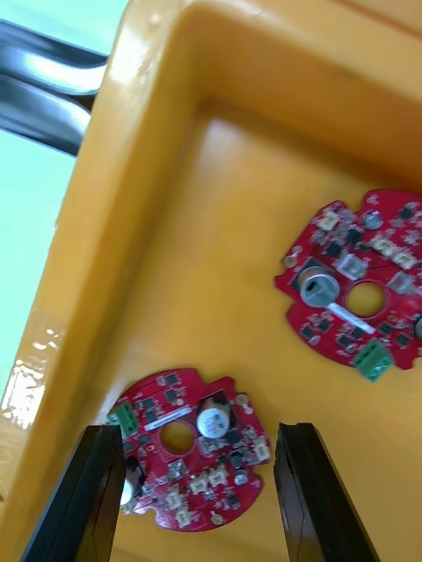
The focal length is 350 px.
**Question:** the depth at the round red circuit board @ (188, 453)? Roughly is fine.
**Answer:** 19 centimeters

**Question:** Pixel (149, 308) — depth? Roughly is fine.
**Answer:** 19 centimeters

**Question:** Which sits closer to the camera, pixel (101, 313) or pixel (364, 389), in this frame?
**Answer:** pixel (101, 313)

